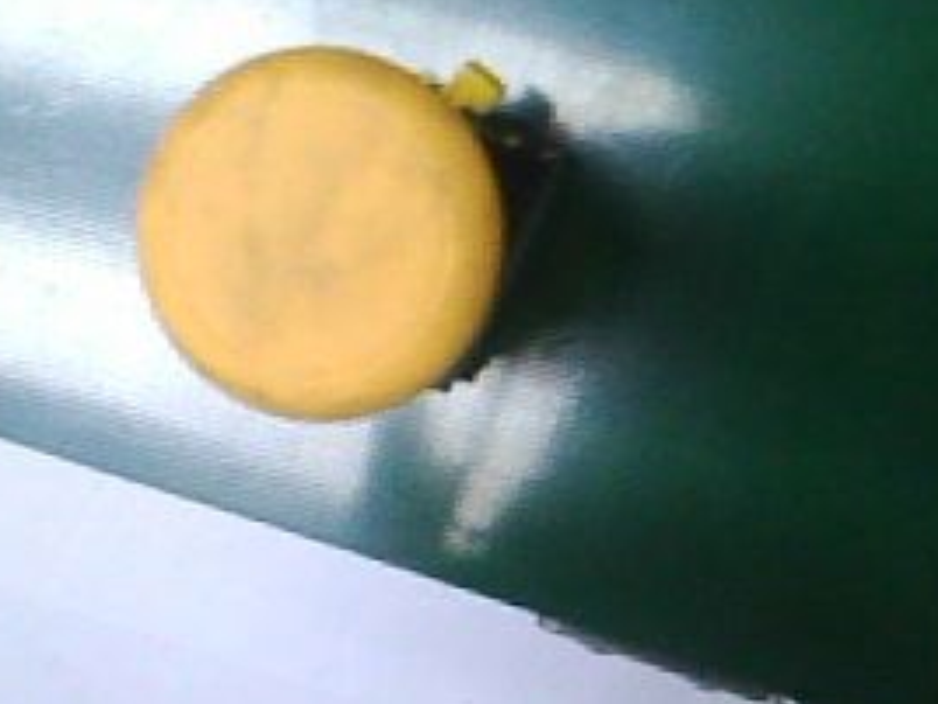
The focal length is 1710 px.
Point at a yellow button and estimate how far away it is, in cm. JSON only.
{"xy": [320, 211], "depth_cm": 15.6}
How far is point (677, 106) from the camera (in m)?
0.238
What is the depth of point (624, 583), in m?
0.237
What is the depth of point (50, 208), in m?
0.253
